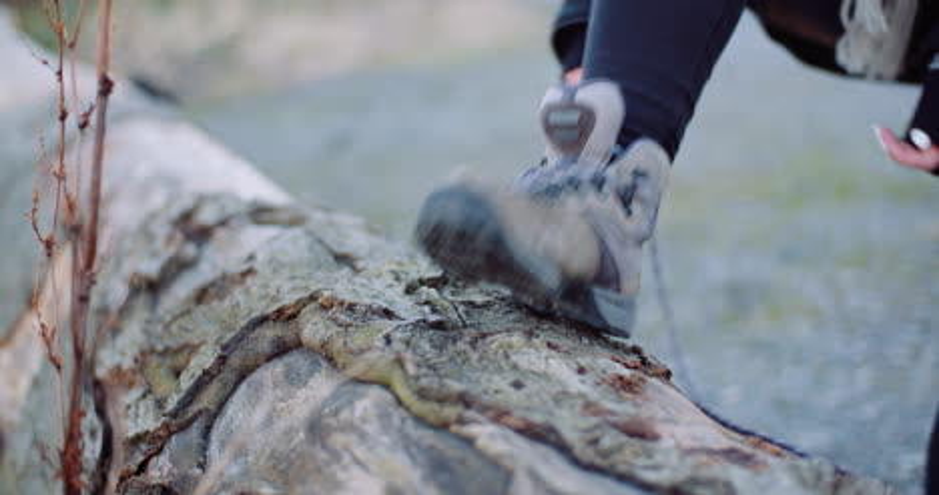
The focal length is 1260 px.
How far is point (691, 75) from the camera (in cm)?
118.9
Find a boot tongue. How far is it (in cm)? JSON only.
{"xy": [582, 123], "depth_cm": 117.5}
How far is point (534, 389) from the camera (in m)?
1.025
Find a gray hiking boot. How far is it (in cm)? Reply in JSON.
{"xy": [560, 215], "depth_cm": 108.4}
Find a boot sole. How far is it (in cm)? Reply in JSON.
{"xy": [510, 263], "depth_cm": 106.2}
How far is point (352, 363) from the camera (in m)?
1.057
